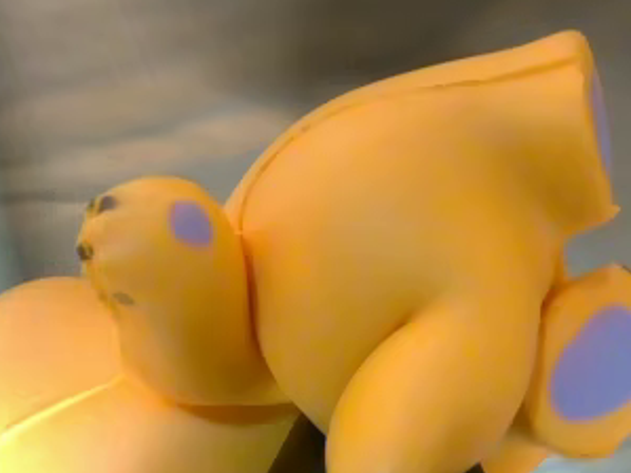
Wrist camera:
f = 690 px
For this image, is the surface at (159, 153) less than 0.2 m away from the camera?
No.
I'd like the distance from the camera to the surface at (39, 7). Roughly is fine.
0.28 m.
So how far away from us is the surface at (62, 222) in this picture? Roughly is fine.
0.28 m.
